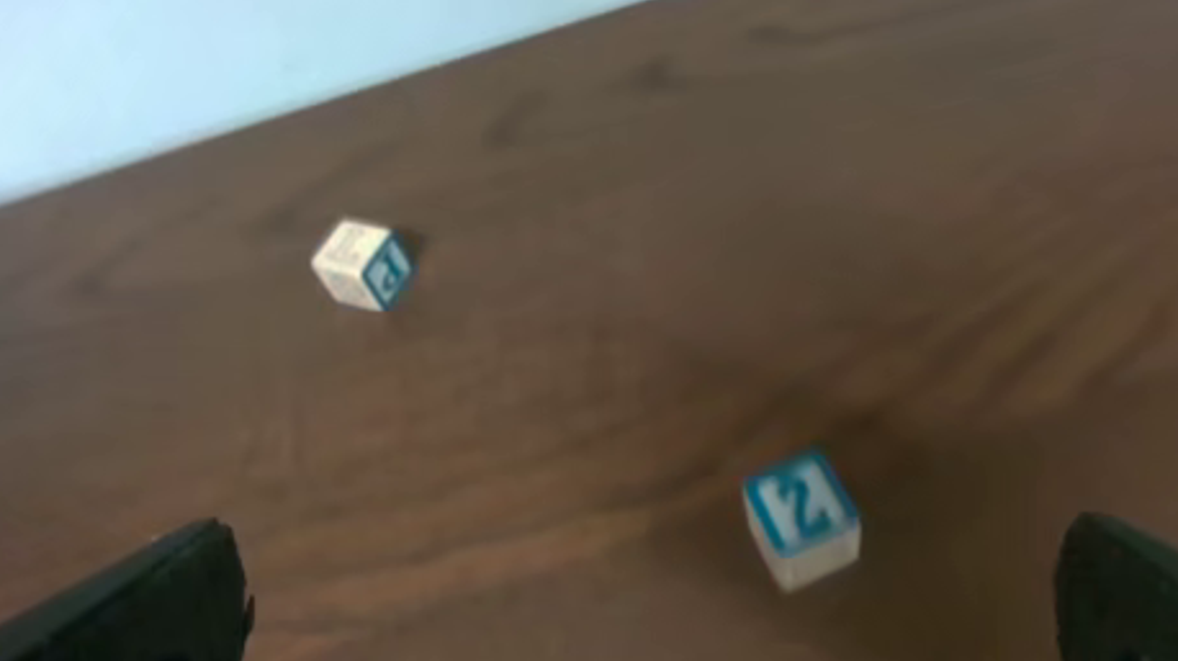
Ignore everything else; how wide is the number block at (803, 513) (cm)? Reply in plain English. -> The real-world width of the number block at (803, 513) is close to 3.3 cm.
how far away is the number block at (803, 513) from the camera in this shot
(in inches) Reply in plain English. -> The camera sees the number block at (803, 513) at a depth of 10.7 in.
